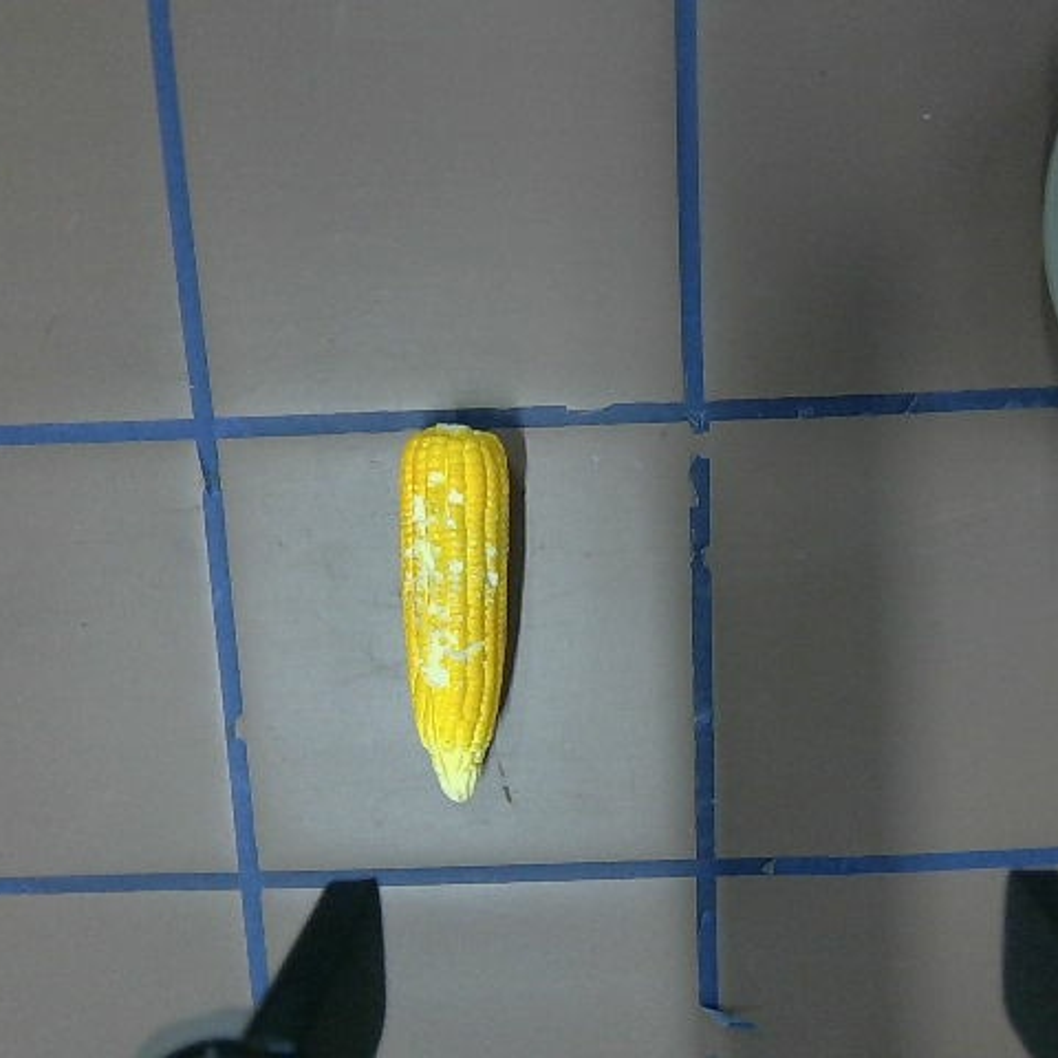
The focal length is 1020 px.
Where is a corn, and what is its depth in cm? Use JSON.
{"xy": [455, 463], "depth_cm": 45.1}
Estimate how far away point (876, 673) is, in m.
0.52
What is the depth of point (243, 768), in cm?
52.7
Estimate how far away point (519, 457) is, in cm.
49.7
